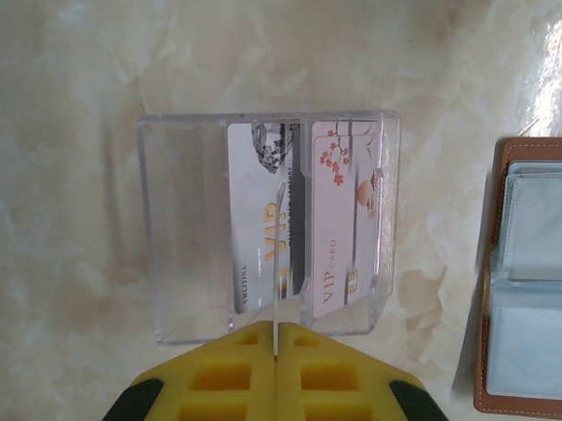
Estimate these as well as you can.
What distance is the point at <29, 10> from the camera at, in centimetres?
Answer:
Around 19.9 centimetres.
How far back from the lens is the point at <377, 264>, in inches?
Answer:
It's about 8.0 inches away.
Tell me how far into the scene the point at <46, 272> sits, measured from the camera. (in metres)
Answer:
0.235 metres from the camera.
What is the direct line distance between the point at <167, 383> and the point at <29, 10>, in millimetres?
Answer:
About 232 millimetres.
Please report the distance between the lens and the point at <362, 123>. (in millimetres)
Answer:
Somewhere near 177 millimetres.
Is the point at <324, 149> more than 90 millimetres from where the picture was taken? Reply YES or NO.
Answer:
YES
